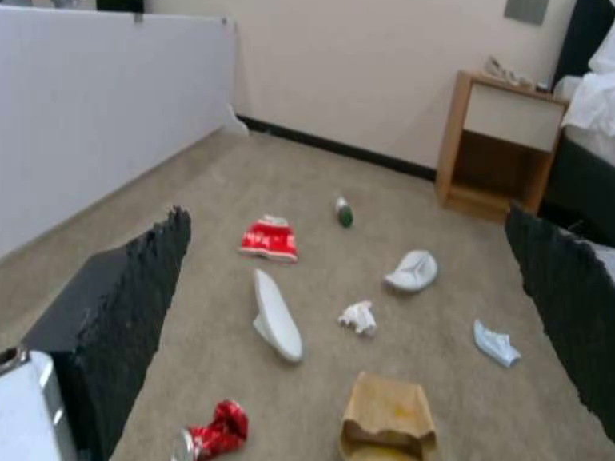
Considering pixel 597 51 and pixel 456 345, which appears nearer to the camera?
pixel 456 345

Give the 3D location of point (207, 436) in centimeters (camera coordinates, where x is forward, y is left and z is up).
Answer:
(59.8, 15.2, -23.6)

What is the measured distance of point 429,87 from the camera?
6.138ft

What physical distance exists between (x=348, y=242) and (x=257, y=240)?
319 mm

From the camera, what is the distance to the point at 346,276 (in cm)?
111.6

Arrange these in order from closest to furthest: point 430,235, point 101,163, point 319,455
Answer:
point 319,455, point 101,163, point 430,235

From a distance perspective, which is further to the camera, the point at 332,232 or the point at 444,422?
the point at 332,232

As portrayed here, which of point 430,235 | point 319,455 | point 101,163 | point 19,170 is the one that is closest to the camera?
point 319,455

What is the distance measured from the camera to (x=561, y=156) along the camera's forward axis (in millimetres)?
1521

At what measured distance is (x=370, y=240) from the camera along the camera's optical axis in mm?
1318

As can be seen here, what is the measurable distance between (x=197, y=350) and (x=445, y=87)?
5.108 ft

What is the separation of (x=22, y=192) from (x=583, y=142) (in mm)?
1725

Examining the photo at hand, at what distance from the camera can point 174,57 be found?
1.437 metres

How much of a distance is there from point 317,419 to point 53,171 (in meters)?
0.788

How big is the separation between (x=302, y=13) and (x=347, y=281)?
1.212m

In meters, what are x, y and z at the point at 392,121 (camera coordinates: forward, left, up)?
(1.942, -0.429, 0.416)

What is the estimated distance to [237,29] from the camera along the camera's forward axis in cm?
197.2

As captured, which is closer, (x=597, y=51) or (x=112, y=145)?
(x=112, y=145)

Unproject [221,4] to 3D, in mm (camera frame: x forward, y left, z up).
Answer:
(1956, 433, 857)

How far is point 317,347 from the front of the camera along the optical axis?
0.863 metres

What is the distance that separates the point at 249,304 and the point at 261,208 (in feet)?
1.519

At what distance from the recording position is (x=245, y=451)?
2.093ft

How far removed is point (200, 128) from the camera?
173.4cm
